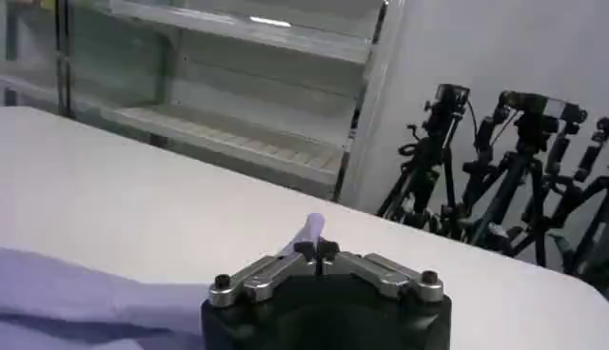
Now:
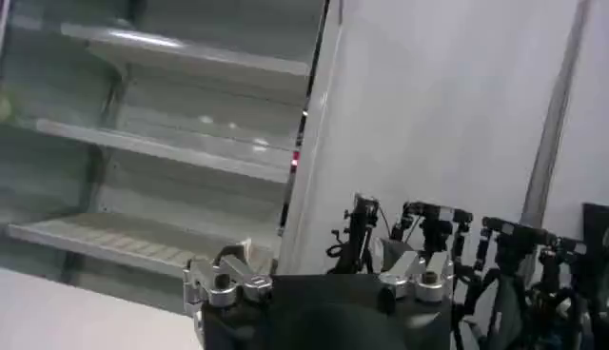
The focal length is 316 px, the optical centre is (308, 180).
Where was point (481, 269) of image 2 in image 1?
[582, 180]
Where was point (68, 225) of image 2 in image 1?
[149, 113]
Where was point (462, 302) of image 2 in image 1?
[550, 214]
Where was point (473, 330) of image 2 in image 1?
[558, 244]
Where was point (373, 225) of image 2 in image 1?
[461, 115]
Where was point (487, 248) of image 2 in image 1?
[598, 155]
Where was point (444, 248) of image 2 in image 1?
[544, 148]
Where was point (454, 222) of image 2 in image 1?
[561, 119]
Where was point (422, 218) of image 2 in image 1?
[521, 113]
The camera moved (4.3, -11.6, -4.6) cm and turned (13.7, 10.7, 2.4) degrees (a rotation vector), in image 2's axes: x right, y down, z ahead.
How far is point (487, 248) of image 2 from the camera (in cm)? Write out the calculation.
In image 1: (598, 155)
Lens distortion: small
Corrected for the turn = (598, 155) rotated by (-13.7, -10.7, -2.4) degrees = (506, 220)
Disparity in y = 220 - 248 = -28 px
Pixels from centre = 220 - 180 = 40 px
Depth = (focal length · move down - pixels from centre · move ahead) / disparity = (316 · (-11.6) - 40 · (-4.6)) / (-28) = (-3665.6 - (-184)) / (-28) = -3481.6 / (-28) = 124.3 cm
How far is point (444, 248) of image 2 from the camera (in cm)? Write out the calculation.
In image 1: (544, 148)
Lens distortion: small
Corrected for the turn = (544, 148) rotated by (-13.7, -10.7, -2.4) degrees = (463, 216)
Disparity in y = 216 - 248 = -32 px
Pixels from centre = 216 - 180 = 36 px
Depth = (focal length · move down - pixels from centre · move ahead) / disparity = (316 · (-11.6) - 36 · (-4.6)) / (-32) = (-3665.6 - (-165.6)) / (-32) = -3500 / (-32) = 109.4 cm
